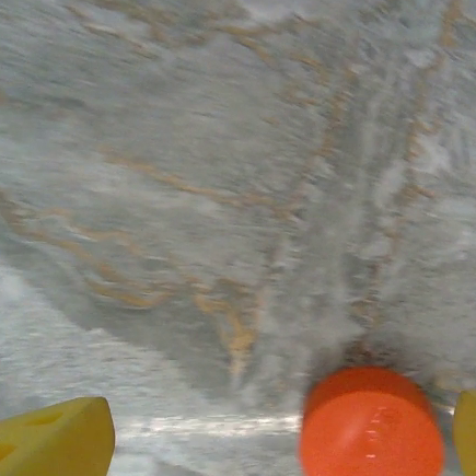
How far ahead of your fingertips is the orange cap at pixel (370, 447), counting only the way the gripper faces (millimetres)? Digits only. 35
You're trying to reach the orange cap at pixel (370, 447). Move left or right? right
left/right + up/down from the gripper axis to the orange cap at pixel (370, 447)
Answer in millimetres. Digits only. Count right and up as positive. (31, -51)
